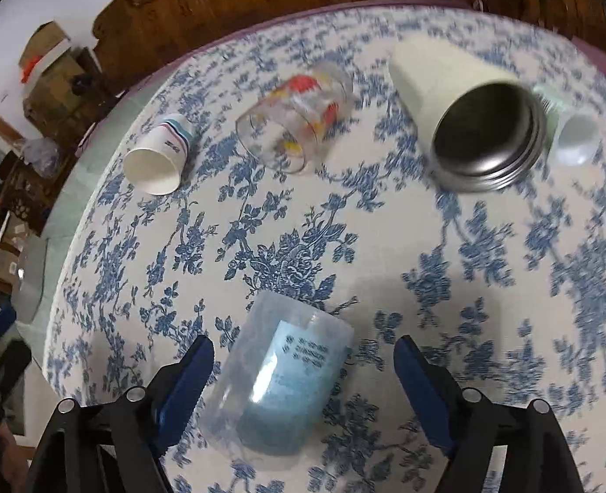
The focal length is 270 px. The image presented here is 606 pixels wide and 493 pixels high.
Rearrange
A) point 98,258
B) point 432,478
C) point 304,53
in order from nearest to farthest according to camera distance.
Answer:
point 432,478, point 98,258, point 304,53

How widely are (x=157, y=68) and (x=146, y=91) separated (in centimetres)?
92.9

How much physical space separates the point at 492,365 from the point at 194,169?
32.3 cm

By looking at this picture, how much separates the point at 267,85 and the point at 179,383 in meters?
0.354

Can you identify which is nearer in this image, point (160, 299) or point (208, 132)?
point (160, 299)

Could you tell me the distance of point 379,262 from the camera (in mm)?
167

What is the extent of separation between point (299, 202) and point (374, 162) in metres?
0.069

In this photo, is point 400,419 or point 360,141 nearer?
point 400,419

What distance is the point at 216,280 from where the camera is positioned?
0.201 m

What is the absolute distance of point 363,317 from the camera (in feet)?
0.509

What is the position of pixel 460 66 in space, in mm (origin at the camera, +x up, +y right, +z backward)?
(109, 92, -113)

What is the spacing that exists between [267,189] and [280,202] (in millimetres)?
21

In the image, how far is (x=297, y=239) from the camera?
0.193 m

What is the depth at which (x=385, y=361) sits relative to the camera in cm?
13.9

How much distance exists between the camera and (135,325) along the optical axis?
0.212m

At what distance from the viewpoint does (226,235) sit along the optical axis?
0.217m

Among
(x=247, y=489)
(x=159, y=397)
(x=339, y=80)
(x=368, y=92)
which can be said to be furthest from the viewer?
(x=368, y=92)

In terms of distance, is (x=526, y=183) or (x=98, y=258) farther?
(x=98, y=258)

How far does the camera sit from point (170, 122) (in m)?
0.261

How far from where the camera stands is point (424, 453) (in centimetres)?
10.6

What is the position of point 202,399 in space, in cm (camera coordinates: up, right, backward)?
(-10.6, -7.2, -15.9)

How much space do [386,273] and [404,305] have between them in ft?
0.077

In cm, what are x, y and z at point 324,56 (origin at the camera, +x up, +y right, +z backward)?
(27.3, 3.0, -31.5)
